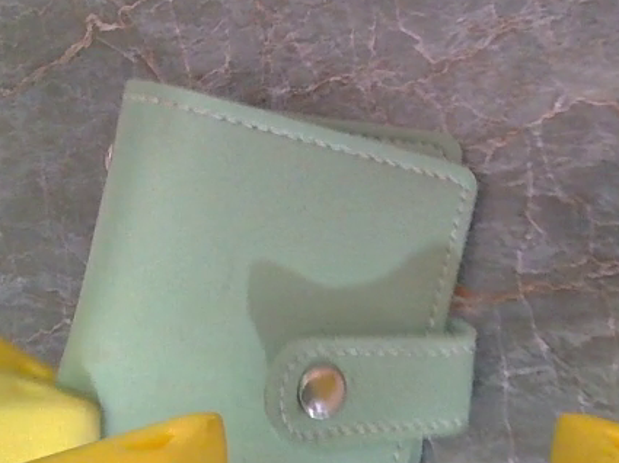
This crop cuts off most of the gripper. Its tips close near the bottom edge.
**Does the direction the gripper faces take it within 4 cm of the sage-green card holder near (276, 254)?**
Yes.

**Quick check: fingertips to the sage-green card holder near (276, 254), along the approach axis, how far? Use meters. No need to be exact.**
0.03 m.

